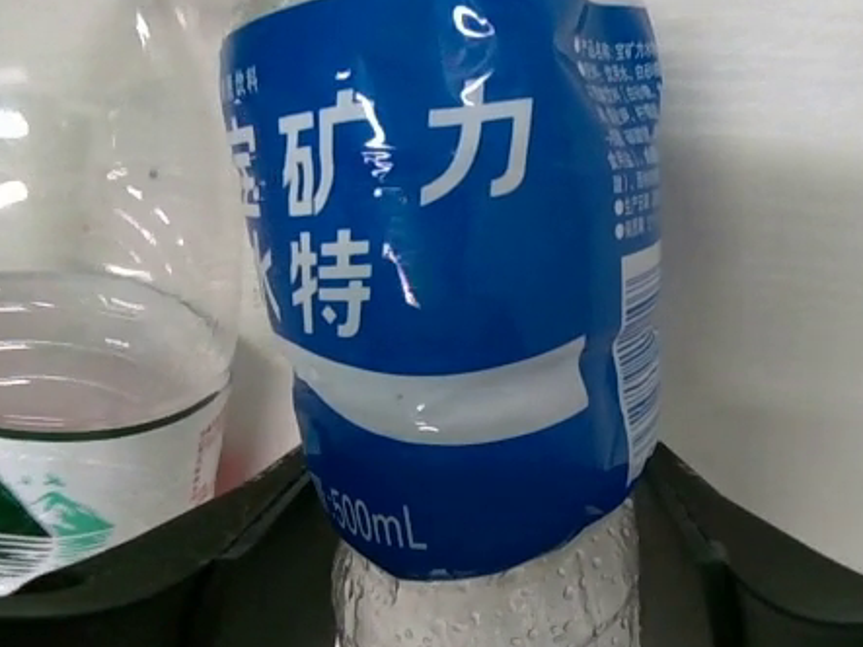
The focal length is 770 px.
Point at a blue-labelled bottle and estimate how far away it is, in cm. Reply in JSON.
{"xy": [450, 260], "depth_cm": 9.0}
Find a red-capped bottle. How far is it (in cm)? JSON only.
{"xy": [59, 281], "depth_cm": 13.8}
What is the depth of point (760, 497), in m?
0.177
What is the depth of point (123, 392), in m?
0.143
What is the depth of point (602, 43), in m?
0.095
